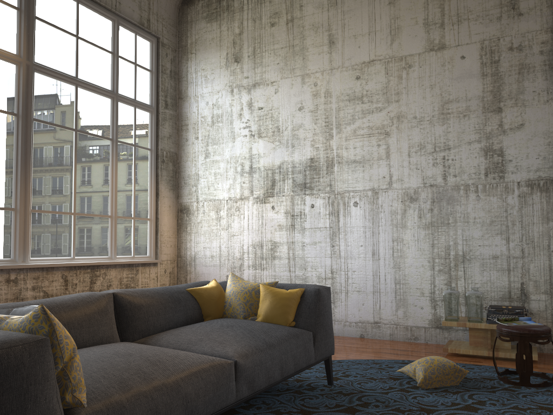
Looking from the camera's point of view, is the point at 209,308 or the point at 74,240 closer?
the point at 209,308

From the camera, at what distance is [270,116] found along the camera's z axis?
6.79 meters

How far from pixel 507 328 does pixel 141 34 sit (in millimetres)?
6113

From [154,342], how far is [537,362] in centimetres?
375

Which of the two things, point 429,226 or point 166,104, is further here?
point 166,104

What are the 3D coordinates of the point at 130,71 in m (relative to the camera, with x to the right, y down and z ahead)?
(-2.07, -2.16, 6.80)

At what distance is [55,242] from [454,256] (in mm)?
4679

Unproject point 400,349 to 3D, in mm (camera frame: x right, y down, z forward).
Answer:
(1382, 1409, 5338)

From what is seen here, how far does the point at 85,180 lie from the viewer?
6036 mm

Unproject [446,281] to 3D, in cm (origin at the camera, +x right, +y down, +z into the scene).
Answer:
(199, 68, 560)

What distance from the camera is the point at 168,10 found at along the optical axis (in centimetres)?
747

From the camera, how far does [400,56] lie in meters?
5.97

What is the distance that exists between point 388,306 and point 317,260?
3.56ft

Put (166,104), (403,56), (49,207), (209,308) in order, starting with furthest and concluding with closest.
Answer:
1. (166,104)
2. (403,56)
3. (49,207)
4. (209,308)

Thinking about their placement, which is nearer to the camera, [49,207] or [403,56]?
[49,207]

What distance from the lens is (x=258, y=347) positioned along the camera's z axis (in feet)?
9.90

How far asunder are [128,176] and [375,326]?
3902mm

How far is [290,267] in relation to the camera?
6.54m

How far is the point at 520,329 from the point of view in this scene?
391 cm

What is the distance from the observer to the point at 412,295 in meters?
5.77

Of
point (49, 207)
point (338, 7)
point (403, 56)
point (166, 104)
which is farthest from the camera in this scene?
point (166, 104)

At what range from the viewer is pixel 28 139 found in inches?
210

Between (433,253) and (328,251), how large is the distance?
133 cm
